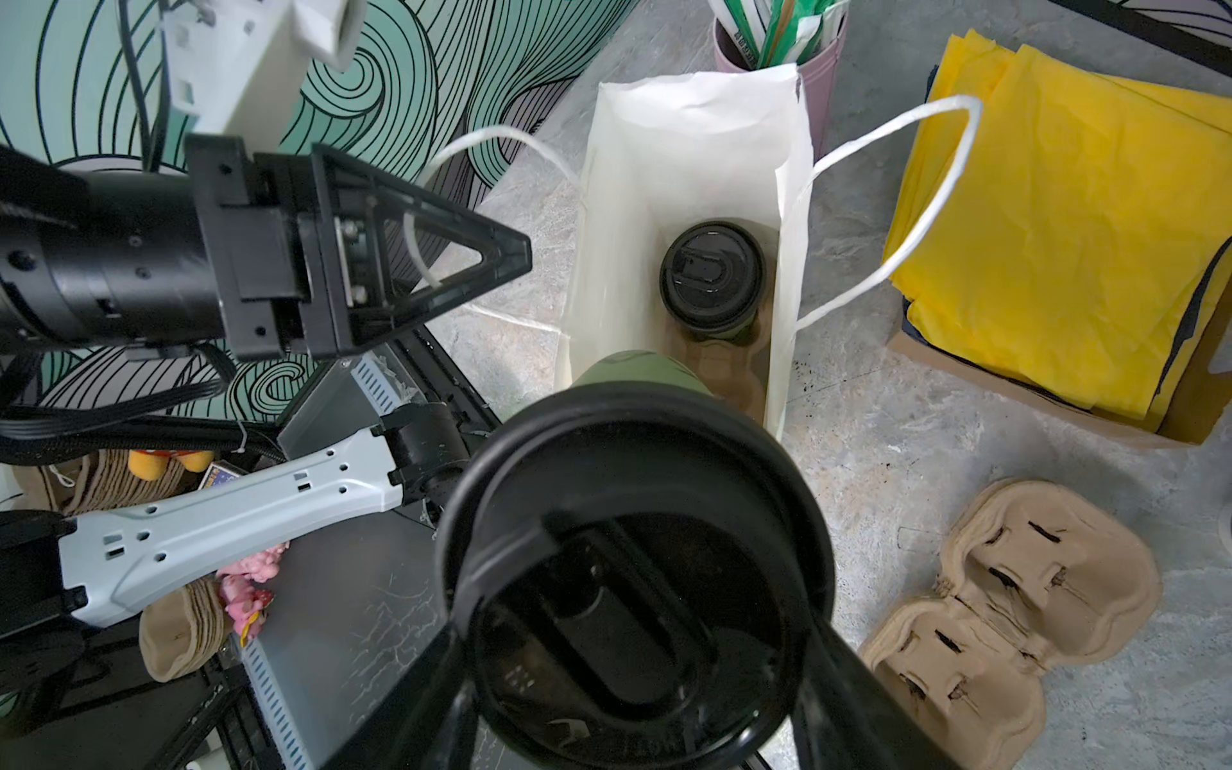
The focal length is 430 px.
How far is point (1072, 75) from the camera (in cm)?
33.6
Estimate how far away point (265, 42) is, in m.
0.163
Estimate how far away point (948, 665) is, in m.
0.354
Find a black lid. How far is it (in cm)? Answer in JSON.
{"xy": [712, 274], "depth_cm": 34.5}
